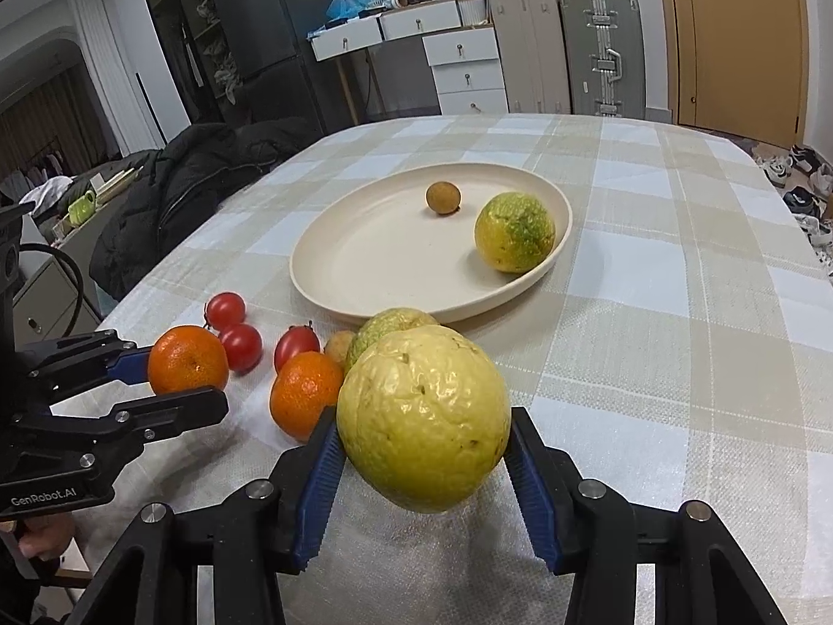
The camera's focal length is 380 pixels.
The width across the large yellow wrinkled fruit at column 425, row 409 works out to 5.0 cm.
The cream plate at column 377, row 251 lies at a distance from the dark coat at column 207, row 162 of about 73.4 cm.
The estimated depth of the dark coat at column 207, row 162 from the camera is 73.7 cm.
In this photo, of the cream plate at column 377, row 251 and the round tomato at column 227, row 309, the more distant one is the cream plate.
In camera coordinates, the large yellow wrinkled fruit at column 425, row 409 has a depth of 9.6 cm.
